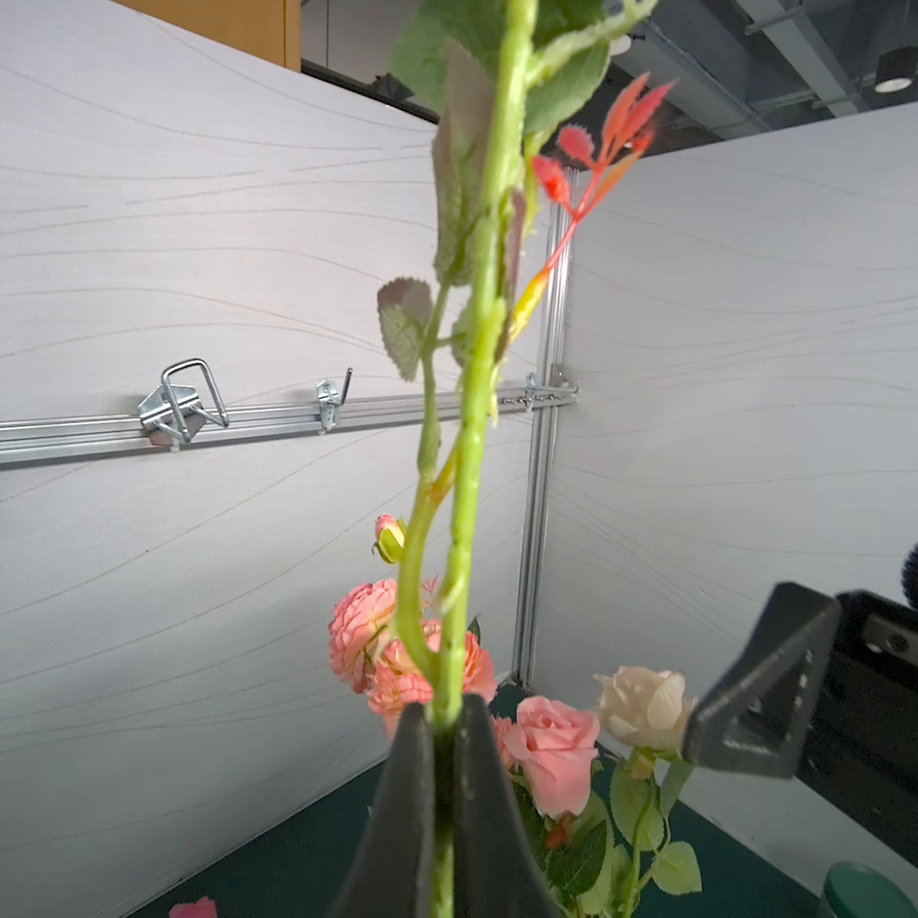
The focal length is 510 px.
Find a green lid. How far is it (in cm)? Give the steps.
Position in the image: (857, 884)
Edge pixels: (824, 889), (899, 889)
Apparent span = 899 - 824 = 75 px
Actual span ≈ 8.1 cm
Distance from the camera = focal length · actual span / apparent span = 510 · 8.1 / 75 = 55.1 cm
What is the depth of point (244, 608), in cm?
66.2
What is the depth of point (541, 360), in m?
0.94
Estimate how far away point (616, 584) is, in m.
0.92
